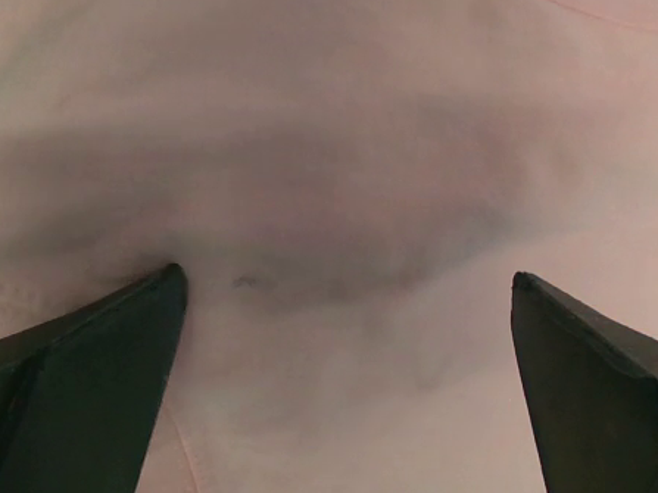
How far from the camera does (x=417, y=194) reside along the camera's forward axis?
0.167m

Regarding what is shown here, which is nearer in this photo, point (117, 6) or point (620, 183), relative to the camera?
point (117, 6)

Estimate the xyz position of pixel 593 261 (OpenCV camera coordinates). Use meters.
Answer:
(0.096, 0.005, 0.204)

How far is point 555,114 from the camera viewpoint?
173mm

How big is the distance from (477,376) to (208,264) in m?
0.106

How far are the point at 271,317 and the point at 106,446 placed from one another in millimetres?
64

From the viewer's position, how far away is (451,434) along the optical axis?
21.1cm

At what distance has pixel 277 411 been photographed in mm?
182

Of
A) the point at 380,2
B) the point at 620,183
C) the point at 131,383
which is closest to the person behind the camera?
the point at 131,383

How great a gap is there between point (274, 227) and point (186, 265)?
25mm

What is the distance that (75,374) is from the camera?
10.0 cm

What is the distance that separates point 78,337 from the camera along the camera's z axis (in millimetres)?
101

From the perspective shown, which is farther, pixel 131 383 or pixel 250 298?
pixel 250 298

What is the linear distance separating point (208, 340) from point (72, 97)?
7.3cm

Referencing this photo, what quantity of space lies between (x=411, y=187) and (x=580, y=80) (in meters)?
0.064

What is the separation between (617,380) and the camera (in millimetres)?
83

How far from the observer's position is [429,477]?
216 mm

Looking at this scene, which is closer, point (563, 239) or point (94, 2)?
point (94, 2)

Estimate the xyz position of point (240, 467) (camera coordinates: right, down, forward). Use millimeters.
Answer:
(-27, 69, 185)

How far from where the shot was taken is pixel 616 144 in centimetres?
18.6

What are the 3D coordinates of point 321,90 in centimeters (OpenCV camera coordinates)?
(-0.2, -4.1, 14.8)

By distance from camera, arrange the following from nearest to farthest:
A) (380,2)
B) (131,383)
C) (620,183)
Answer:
(131,383)
(380,2)
(620,183)

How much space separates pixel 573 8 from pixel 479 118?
0.143 feet
